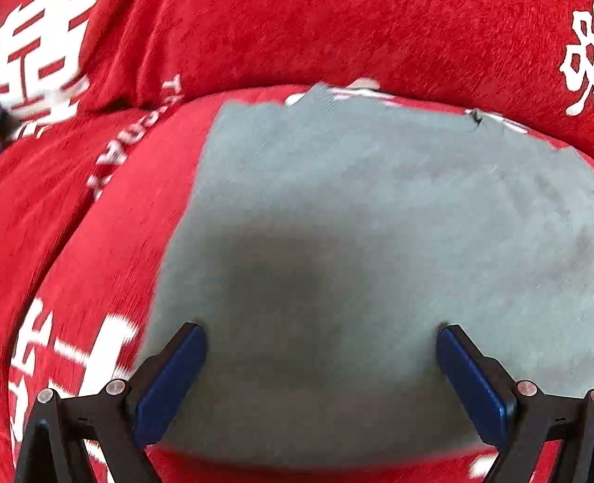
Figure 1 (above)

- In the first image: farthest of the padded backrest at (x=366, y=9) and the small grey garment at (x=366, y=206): padded backrest
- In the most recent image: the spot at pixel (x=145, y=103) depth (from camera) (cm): 32.7
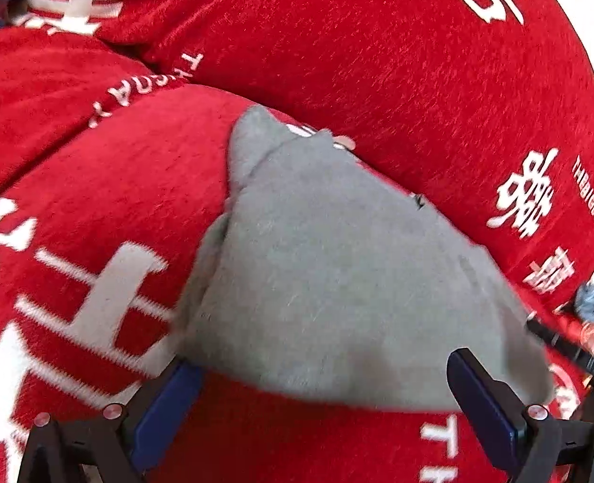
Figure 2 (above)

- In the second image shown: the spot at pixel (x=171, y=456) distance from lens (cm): 7.1
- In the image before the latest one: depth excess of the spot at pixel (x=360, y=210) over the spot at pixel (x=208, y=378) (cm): 4.4
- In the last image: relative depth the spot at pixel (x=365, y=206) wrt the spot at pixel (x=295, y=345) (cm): 10.7
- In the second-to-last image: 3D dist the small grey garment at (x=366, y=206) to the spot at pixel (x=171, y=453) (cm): 14.8
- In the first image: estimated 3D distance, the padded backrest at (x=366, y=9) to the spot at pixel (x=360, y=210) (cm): 23.5
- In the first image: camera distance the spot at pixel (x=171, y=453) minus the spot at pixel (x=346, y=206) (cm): -5.9
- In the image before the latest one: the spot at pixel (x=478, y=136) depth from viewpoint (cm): 23.0
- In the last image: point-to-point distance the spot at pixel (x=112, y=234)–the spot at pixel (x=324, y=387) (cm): 11.6
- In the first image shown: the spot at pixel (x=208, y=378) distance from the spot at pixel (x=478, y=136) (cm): 29.4
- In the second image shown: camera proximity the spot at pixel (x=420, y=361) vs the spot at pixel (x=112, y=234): spot at pixel (x=112, y=234)
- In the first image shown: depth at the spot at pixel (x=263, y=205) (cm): 14.6
